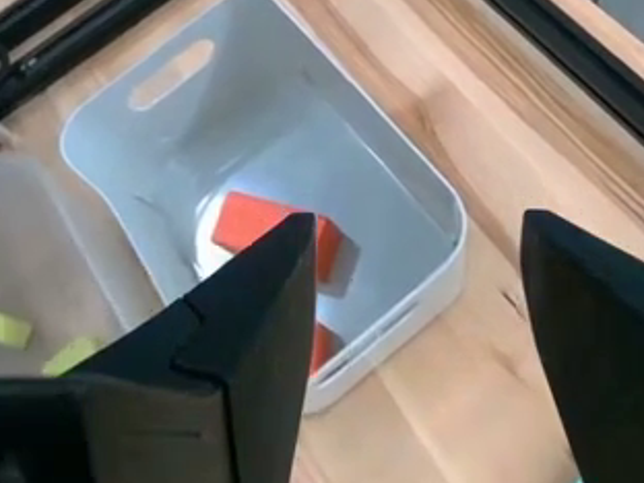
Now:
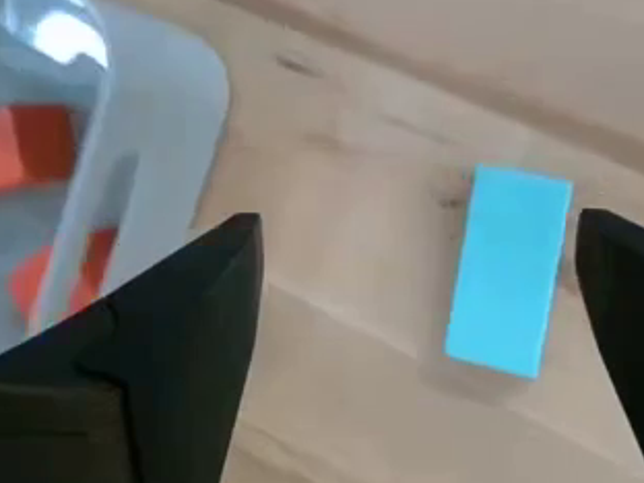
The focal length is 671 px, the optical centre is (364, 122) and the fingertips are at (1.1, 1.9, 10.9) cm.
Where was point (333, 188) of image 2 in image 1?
[496, 397]
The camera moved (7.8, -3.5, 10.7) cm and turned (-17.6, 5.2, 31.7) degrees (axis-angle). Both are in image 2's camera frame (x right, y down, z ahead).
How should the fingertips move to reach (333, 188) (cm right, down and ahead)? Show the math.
Match in image 1: (496, 397)
Lens distortion: small
With the camera's turn undone = (496, 397) rotated by (17.6, -5.2, -31.7) degrees = (492, 100)
Parallax in x = 492 − 333 = 159 px
Pixels from centre = 492 − 364 = 128 px
Depth = (focal length × move right − pixels from centre × move ahead) / parallax = (671 × 7.8 − 128 × 10.7) / 159 = (5233.8 − 1369.6) / 159 = 3864.2 / 159 = 24.3 cm
Right of the camera = (x − centre x) × depth / focal length = (333 − 364) × 24.3 / 671 = -1.1 cm
Down from the camera = (y − centre y) × depth / focal length = (188 − 122) × 24.3 / 671 = 2.4 cm
From the fingertips = (right, down, depth) − fingertips = (-1.1, 2.4, 24.3) − (1.1, 1.9, 10.9) = (-2.2, 0.5, 13.4) cm
Is that point where the fingertips would close? no
